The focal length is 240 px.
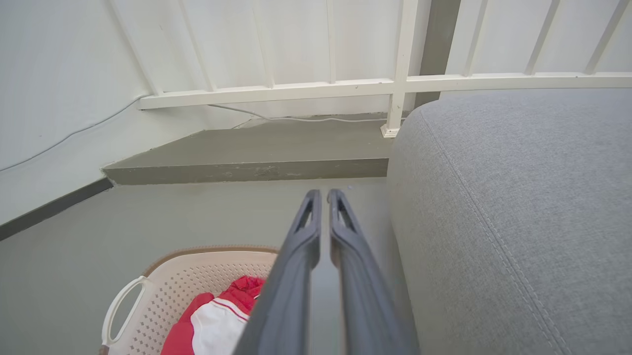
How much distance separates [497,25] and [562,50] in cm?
19.8

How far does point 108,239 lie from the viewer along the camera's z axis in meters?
0.666

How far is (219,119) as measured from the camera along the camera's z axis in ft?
3.261

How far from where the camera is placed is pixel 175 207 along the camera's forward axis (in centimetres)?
74.6

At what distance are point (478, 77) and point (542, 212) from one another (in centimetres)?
63.9

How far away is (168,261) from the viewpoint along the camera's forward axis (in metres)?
0.437

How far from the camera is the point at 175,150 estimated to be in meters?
0.874

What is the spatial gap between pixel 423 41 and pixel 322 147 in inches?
21.61

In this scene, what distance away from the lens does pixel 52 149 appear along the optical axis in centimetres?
70.0

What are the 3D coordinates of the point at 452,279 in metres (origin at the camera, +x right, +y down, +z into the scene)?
(0.140, 0.106, 0.244)

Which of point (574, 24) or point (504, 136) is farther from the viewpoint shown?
point (574, 24)

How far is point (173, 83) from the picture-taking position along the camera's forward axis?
83.2 cm

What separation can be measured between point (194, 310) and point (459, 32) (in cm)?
107.6

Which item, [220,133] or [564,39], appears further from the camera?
[220,133]

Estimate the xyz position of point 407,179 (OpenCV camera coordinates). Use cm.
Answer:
(14.8, 0.5, 39.0)

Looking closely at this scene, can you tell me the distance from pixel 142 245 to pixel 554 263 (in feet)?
2.665

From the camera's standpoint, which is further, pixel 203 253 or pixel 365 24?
pixel 365 24

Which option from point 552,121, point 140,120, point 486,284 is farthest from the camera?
point 140,120

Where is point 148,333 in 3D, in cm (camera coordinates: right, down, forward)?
(-28.3, 26.6, 39.7)

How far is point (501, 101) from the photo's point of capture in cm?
36.7

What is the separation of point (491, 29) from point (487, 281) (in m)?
0.738

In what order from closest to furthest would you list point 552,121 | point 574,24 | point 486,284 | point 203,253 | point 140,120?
point 486,284
point 552,121
point 203,253
point 574,24
point 140,120

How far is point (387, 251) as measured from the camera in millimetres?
562
